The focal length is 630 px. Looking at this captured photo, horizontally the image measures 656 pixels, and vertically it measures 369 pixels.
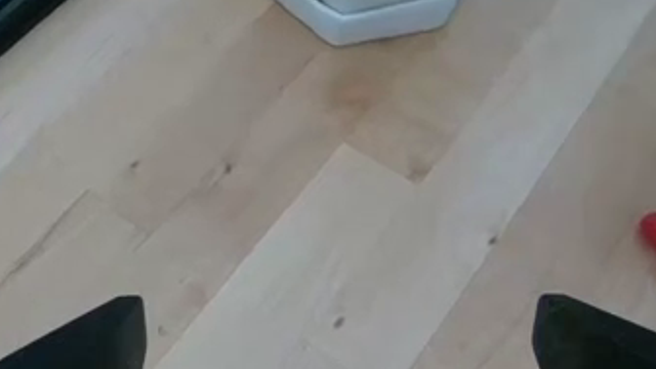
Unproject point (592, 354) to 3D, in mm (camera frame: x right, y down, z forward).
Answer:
(37, 24, 90)

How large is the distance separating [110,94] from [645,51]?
0.306 meters

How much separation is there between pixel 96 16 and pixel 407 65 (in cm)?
19.6

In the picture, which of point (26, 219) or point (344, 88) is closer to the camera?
point (26, 219)

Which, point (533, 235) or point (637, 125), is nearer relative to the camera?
point (533, 235)

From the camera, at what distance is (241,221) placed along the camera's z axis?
31.8 centimetres

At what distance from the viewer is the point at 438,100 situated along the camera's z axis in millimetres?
357

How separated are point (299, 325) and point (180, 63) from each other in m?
0.176

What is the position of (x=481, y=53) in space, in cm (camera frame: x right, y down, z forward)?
(8.7, -7.4, 37.3)

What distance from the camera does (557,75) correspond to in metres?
0.364

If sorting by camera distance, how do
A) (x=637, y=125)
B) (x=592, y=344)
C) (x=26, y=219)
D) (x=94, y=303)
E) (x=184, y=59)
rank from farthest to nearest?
(x=184, y=59)
(x=637, y=125)
(x=26, y=219)
(x=94, y=303)
(x=592, y=344)

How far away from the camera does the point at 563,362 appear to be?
0.323 feet

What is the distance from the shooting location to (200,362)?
282mm

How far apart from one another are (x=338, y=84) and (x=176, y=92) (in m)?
0.093

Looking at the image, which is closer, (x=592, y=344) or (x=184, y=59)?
(x=592, y=344)

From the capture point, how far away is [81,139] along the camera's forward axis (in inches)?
13.60

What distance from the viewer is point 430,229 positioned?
316mm

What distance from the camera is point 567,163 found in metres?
0.334

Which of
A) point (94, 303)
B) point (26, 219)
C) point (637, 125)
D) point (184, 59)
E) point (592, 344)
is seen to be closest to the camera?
point (592, 344)

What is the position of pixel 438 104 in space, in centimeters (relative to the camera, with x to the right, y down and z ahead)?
(6.0, -4.4, 35.5)

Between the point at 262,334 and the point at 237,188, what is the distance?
8.0 centimetres

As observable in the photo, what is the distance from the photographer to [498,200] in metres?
0.324

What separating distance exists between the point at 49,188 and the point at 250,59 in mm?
135
